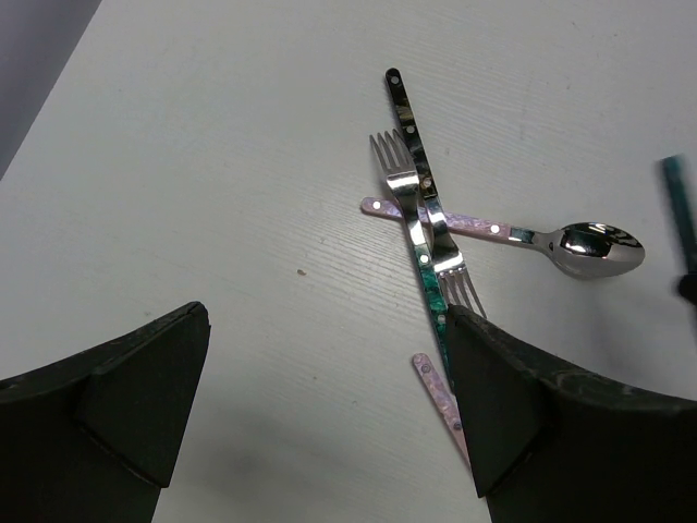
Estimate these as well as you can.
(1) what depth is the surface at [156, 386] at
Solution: 10.9 cm.
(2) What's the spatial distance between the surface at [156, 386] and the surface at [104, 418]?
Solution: 2.3 cm.
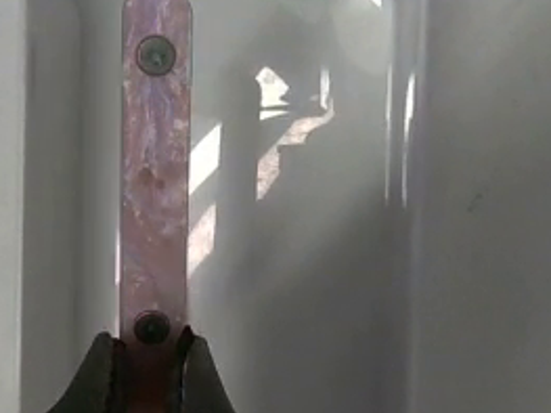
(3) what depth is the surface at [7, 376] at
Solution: 20.7 cm.
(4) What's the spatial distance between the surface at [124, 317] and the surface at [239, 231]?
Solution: 7.0 cm.
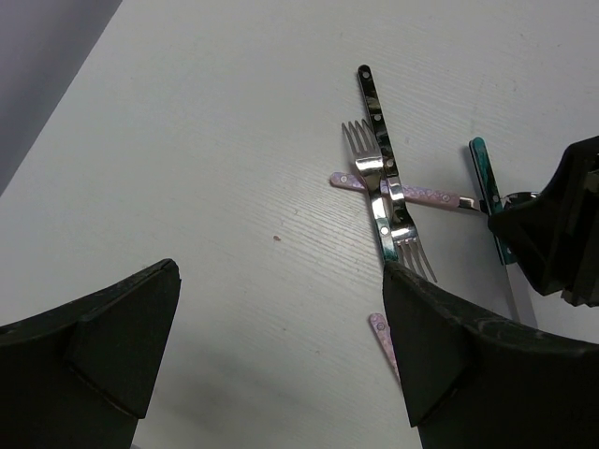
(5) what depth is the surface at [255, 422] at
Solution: 30.3 cm.
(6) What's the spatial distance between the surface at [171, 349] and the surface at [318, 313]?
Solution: 13.0 cm.
